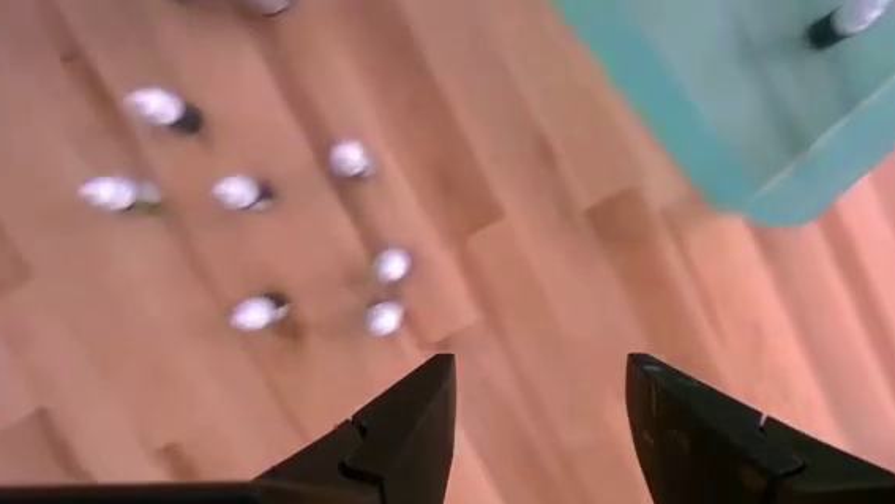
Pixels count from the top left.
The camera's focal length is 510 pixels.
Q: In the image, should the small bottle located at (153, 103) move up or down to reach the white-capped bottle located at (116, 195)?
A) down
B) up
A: A
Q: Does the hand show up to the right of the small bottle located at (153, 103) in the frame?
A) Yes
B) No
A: A
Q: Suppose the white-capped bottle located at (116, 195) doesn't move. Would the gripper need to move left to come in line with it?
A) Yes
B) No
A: A
